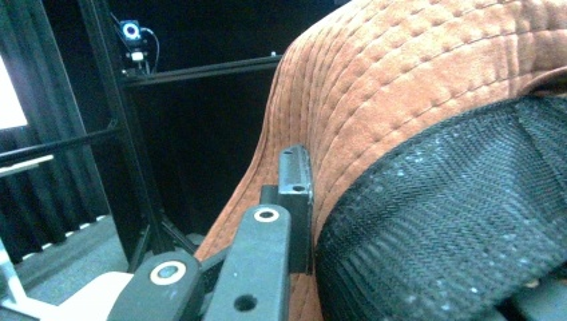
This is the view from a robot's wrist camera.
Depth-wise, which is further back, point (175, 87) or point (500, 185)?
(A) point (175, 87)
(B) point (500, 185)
A
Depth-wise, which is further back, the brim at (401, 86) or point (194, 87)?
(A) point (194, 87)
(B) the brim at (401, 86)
A
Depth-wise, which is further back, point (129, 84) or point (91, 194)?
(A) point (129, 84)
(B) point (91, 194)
B
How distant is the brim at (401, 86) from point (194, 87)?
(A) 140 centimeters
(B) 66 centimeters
A
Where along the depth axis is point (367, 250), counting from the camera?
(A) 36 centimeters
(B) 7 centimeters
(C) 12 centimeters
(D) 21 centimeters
B
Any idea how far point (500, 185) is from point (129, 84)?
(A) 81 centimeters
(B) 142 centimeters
B
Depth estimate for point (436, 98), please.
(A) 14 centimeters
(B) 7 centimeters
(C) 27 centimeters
B
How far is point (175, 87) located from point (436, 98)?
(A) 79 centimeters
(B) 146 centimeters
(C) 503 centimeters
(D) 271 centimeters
B
